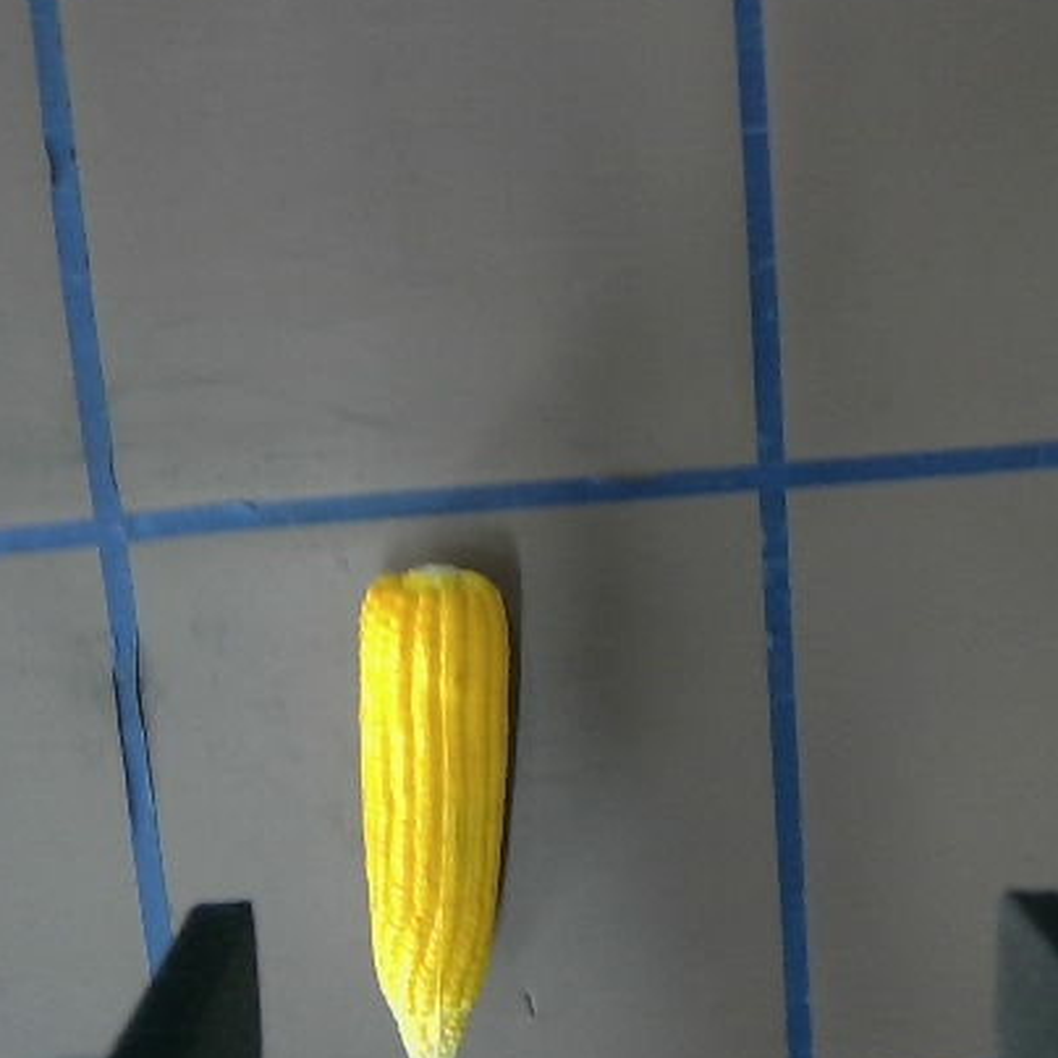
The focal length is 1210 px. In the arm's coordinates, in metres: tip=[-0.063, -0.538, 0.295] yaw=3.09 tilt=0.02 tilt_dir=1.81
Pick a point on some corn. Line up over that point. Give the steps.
Corn: pixel (430, 621)
Going straight down, the gripper lands at: (552, 546)
Gap right in the image ~ -0.042 m
Gap up in the image ~ -0.017 m
Image right, in the arm's axes = (cos(yaw), sin(yaw)) = (cos(3.09), sin(3.09)) = (-0.999, 0.052)
Image up, in the arm's axes = (-sin(yaw), cos(yaw)) = (-0.052, -0.999)
Move = gap right * image right + gap up * image up = -0.042 * (-0.999, 0.052) + (-0.017) * (-0.052, -0.999) = (0.043, 0.015) m
Target = tip + move = (-0.063, -0.538) + (0.043, 0.015) = (-0.020, -0.523) m
Length of the move = sqrt(0.043**2 + 0.015**2) = 0.046 m
Already lined up (within 0.02 m)? 0.046 >= 0.02, so no
